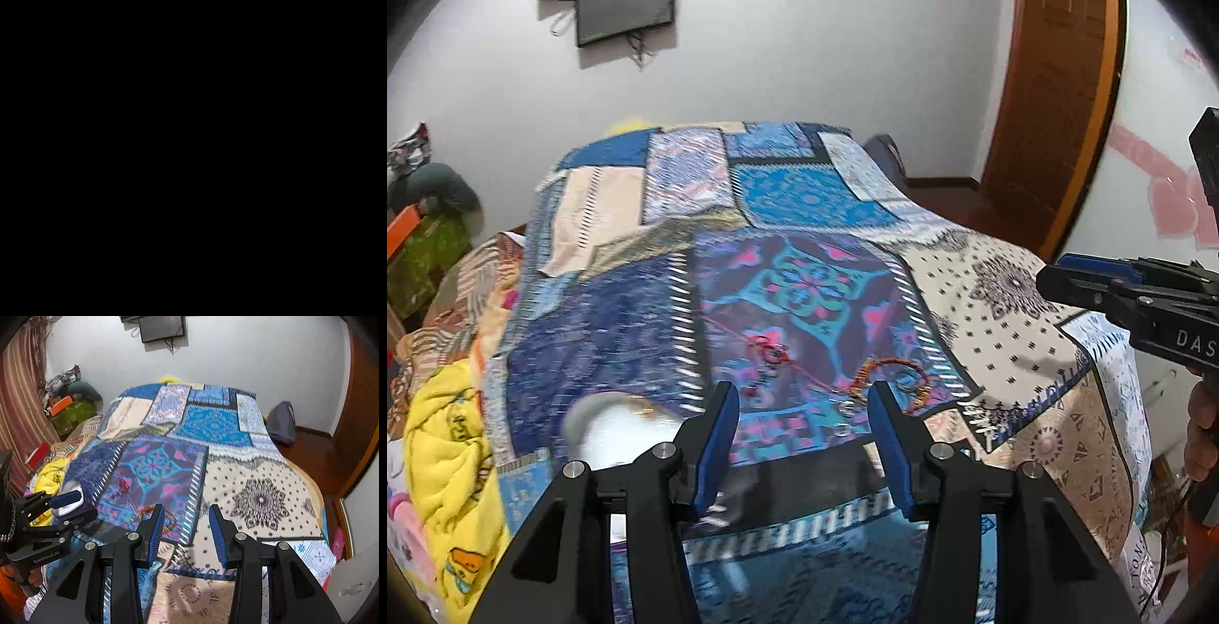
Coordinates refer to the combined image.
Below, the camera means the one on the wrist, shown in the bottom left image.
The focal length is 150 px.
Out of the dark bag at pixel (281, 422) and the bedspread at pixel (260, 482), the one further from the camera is the dark bag.
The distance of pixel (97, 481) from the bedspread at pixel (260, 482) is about 34.2 cm.
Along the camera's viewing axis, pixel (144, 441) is 35.2 cm out.
